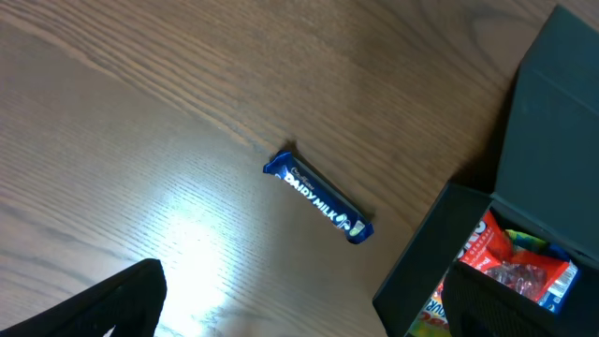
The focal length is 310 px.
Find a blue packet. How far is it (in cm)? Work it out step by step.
Pixel: (285, 167)
Opposite edges: (273, 159), (368, 235)
Apparent span = sqrt((368 - 273)^2 + (235 - 159)^2) = 122 px
Physical span ≈ 14.1 cm
Distance = focal length * physical span / apparent span = 310 * 14.1 / 122 = 35.8 cm
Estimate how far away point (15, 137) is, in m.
0.335
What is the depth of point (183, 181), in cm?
35.3
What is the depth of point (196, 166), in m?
0.352
